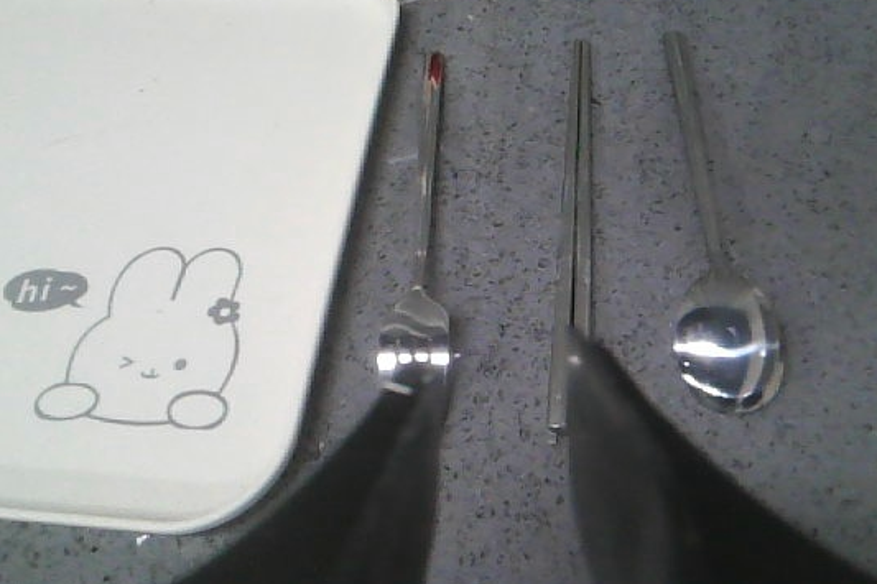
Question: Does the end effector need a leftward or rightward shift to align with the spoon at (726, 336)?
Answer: right

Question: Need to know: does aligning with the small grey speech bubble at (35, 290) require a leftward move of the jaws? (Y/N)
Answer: Y

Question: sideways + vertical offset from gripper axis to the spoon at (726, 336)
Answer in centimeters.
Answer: 7.7 centimeters right, 7.6 centimeters down

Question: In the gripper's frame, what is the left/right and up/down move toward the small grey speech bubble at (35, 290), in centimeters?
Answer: 17.8 centimeters left, 7.2 centimeters down

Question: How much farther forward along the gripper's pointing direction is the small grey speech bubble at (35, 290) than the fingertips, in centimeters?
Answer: 17.7 centimeters

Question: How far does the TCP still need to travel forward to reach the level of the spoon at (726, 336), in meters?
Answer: 0.151 meters

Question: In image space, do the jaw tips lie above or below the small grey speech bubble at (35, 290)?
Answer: below

